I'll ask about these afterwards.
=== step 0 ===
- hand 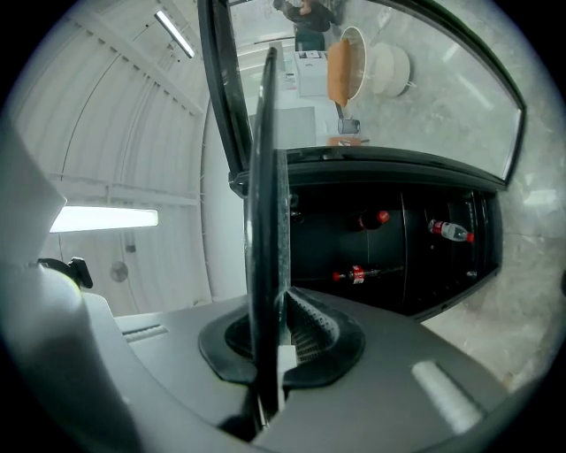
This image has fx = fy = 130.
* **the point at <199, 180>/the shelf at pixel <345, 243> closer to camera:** the shelf at pixel <345, 243>
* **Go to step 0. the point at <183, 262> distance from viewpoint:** 1.9 m
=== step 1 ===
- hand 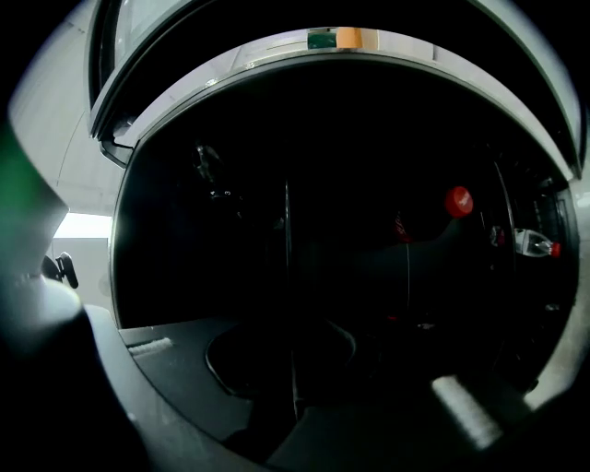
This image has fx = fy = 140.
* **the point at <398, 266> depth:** 0.2 m
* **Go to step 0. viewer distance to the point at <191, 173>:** 2.0 m
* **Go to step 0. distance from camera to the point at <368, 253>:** 0.4 m
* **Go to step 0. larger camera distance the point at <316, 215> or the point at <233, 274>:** the point at <233, 274>
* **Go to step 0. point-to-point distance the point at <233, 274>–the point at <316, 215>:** 2.3 m
